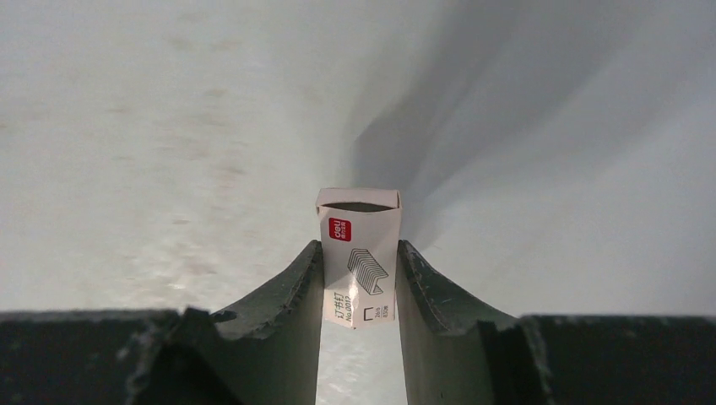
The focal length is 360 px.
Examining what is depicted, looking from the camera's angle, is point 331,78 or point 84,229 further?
point 84,229

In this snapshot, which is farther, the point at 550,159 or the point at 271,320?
the point at 550,159

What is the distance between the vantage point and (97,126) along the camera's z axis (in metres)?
0.148

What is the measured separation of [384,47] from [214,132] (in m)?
0.076

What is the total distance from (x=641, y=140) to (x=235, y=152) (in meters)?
0.169

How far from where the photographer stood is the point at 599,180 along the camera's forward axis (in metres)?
0.157

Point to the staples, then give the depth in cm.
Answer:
[359, 218], 12.8 cm

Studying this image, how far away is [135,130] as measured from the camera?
0.148 m

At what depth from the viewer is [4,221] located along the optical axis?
16.6cm

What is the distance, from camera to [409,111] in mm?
145

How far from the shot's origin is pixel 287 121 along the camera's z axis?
146 mm

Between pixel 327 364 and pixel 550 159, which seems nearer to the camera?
pixel 550 159

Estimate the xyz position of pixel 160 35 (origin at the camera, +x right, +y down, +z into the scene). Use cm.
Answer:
(-7.4, -6.2, 13.3)

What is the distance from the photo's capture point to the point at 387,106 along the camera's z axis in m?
0.144

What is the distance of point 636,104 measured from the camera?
0.470ft

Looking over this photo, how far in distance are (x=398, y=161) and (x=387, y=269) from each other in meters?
0.046

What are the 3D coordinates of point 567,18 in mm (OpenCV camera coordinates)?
(75, -67, 131)
